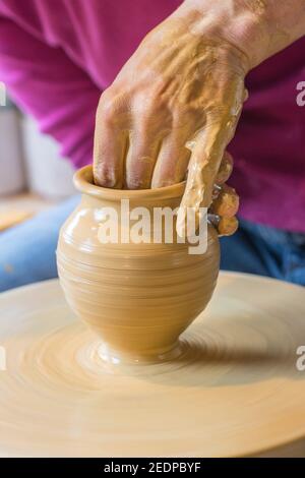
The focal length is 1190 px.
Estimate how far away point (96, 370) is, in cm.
104.2
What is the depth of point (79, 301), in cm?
102.2
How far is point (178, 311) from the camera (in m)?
1.014
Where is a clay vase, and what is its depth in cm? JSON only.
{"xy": [132, 276], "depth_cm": 98.8}
